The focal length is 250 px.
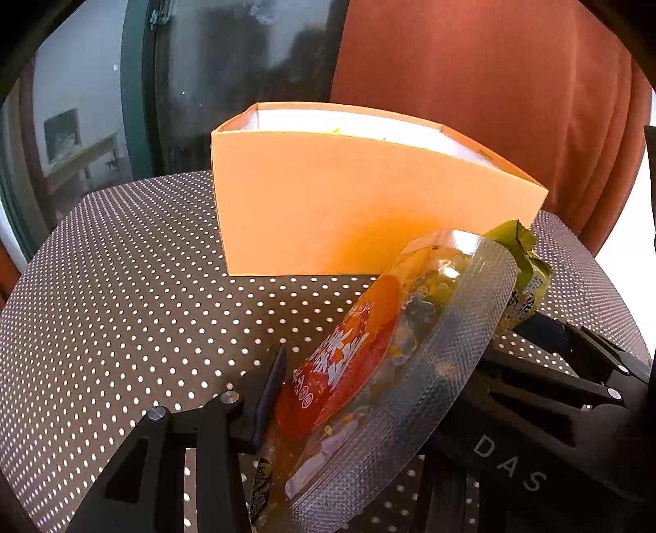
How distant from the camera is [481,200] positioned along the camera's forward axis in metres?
0.173

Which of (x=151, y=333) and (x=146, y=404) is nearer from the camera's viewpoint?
(x=146, y=404)

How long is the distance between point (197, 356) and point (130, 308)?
8.7 centimetres

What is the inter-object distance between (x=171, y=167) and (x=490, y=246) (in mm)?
585

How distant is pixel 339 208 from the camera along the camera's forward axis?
173 millimetres

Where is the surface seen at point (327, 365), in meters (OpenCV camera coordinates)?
(-0.002, 0.031, 0.096)

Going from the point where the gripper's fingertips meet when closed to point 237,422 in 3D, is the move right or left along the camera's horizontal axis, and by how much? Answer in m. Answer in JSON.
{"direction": "left", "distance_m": 0.031}

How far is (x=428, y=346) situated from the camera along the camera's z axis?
0.212 ft

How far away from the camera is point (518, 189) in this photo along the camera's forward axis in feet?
0.539

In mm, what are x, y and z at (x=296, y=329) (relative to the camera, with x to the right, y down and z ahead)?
(-27, 30, 179)

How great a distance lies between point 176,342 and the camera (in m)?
0.154

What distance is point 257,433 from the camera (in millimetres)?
68

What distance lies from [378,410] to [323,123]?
0.329 m

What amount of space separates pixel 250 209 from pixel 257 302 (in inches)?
2.82

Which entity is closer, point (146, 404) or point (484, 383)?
point (484, 383)

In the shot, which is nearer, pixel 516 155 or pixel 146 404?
pixel 146 404

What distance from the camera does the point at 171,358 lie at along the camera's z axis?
14.6cm

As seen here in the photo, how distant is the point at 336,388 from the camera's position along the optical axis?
8.3 centimetres

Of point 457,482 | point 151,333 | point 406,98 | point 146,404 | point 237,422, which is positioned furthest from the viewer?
point 406,98

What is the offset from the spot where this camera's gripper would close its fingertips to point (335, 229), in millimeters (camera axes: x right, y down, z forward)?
(2, -79, 56)

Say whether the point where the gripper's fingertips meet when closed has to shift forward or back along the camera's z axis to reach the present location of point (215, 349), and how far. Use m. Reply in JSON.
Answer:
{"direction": "forward", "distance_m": 0.027}

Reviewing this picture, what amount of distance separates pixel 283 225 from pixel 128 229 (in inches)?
9.11

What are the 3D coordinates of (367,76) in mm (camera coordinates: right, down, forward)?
(52, -314, 273)

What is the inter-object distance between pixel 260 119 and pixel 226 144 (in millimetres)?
190

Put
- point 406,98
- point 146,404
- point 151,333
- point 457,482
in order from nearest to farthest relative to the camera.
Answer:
1. point 457,482
2. point 146,404
3. point 151,333
4. point 406,98

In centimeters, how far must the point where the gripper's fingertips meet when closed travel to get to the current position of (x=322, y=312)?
6.3

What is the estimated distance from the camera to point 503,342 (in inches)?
7.33
